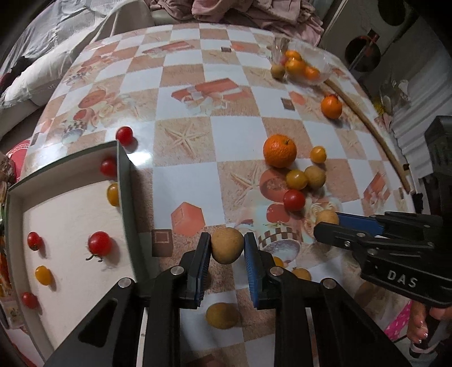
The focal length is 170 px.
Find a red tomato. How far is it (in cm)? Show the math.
Pixel: (294, 200)
Edge pixels: (294, 189), (294, 211)
Size in pixels = 211 - 189 = 22 px
Physical size: about 2.1 cm
Distance from the camera = focal length * physical size / size in pixels = 170 * 2.1 / 22 = 16.2 cm
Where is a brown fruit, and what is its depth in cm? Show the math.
Pixel: (228, 242)
Edge pixels: (226, 227), (229, 264)
Size in pixels = sqrt((229 - 226)^2 + (264 - 227)^2) = 37 px
Physical size: about 2.4 cm
Distance from the camera = focal length * physical size / size in pixels = 170 * 2.4 / 37 = 11.0 cm
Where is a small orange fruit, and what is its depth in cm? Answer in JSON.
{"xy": [280, 148], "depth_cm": 16.2}
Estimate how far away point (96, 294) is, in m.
0.109
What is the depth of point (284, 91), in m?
0.235
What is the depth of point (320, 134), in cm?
22.0
